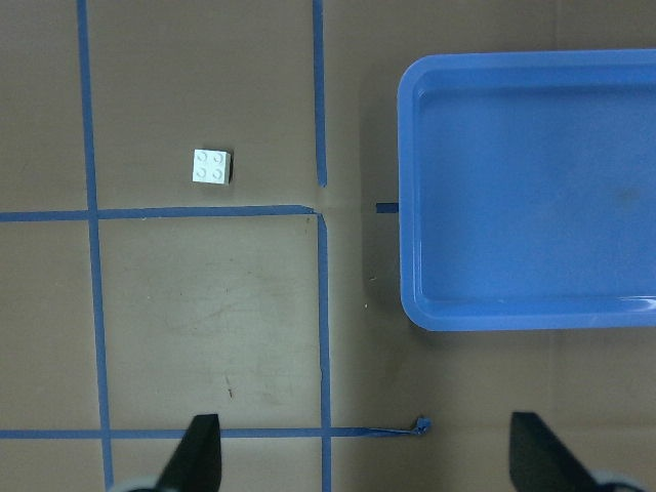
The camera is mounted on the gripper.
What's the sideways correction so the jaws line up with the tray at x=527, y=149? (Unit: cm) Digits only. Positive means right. +18.4
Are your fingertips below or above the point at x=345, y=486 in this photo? above
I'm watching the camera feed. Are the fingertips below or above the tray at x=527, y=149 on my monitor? below
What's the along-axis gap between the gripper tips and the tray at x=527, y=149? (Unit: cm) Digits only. 33.9
